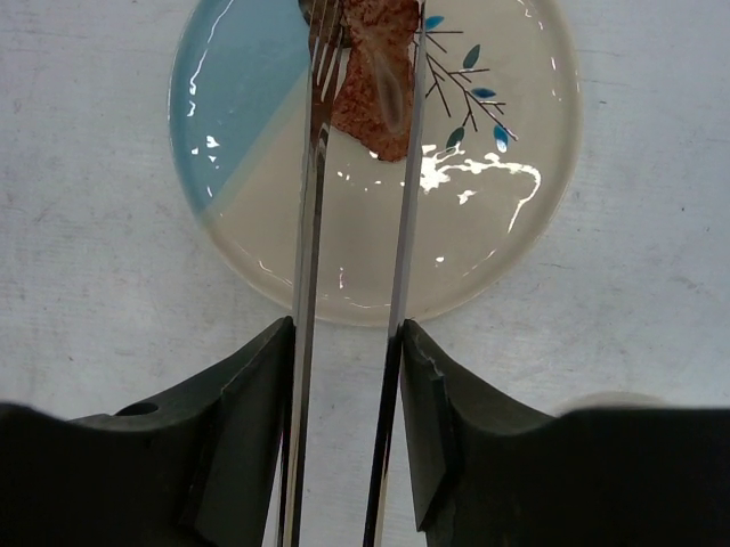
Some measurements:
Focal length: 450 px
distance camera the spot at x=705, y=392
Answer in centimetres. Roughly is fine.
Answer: 24
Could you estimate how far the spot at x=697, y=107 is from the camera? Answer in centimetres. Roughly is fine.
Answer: 22
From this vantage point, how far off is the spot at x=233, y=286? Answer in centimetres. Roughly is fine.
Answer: 26
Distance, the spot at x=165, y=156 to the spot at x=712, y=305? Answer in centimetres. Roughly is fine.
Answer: 31
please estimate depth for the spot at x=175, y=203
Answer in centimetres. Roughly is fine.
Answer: 25
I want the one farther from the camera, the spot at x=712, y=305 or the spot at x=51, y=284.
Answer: spot at x=51, y=284
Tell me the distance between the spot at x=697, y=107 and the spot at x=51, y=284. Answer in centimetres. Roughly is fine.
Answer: 37
